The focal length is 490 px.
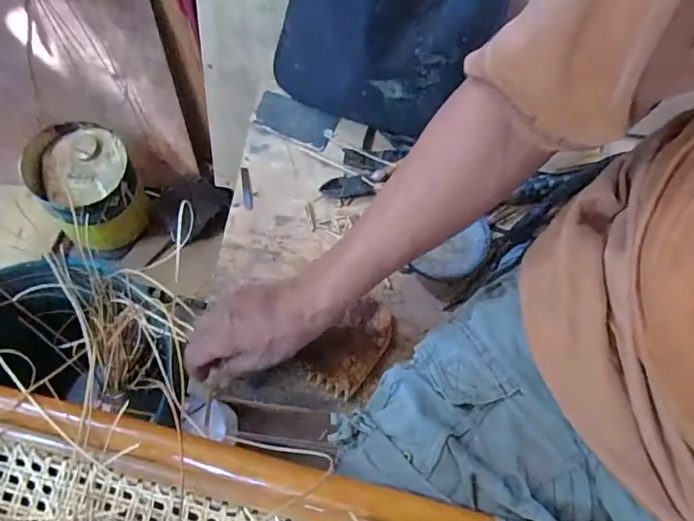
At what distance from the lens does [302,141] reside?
0.583m

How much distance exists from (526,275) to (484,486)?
0.160m

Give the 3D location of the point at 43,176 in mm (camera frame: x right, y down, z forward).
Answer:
(-500, -134, 796)

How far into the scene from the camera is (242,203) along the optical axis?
0.543m

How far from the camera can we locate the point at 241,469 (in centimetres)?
35.2

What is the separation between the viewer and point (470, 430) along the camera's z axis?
1.160 feet

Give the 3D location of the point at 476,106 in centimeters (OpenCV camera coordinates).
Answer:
(8.1, -9.5, 32.2)

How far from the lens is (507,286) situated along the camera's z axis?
0.421 meters

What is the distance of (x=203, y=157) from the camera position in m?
0.931

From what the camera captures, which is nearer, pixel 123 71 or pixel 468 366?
pixel 468 366

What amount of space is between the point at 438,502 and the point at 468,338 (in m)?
0.125

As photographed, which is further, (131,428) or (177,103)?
(177,103)

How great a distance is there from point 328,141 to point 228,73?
7.33 inches

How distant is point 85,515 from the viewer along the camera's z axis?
0.342 m

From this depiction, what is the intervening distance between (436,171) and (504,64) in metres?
0.078

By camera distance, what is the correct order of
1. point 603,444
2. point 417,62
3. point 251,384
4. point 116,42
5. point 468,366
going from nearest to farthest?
1. point 603,444
2. point 468,366
3. point 251,384
4. point 417,62
5. point 116,42

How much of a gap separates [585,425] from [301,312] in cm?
21.7

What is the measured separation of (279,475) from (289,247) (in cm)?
24.5

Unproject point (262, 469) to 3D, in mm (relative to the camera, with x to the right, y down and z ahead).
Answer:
(-63, 157, 352)

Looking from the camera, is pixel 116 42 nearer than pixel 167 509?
No

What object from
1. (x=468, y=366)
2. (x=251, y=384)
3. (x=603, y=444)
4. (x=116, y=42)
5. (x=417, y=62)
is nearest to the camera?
(x=603, y=444)

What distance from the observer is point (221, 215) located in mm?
958

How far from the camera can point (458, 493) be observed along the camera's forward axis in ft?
1.173
